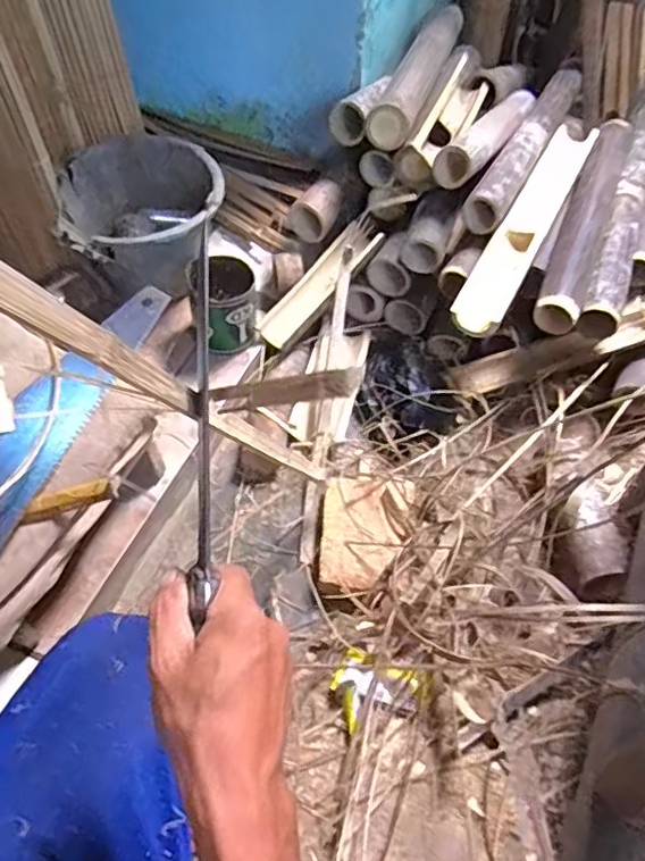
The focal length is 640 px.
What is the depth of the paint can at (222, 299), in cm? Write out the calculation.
Edges: (217, 255), (233, 355)
True size ≈ 15.4 cm
Size in the image = √((233 - 217)² + (355 - 255)²) = 101 px
Depth = focal length · true size / size in the image = 640 · 15.4 / 101 = 97.6 cm
